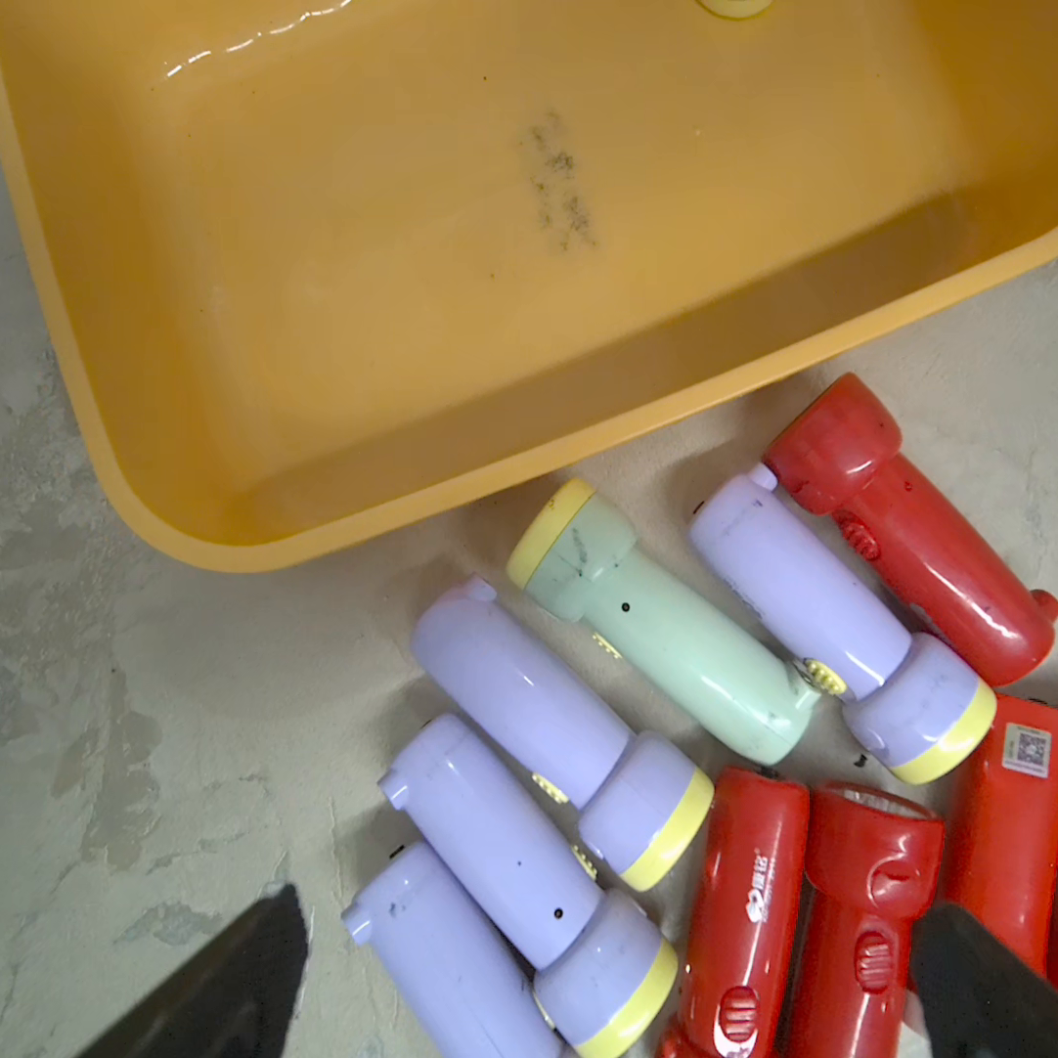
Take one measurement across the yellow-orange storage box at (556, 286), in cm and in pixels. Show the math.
Real size ≈ 30.7 cm
Endpoints: (37, 286), (996, 286)
Size in the image = 996 - 37 = 959 px
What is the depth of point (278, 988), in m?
0.087
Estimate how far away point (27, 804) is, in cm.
26.3
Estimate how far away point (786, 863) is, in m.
0.225
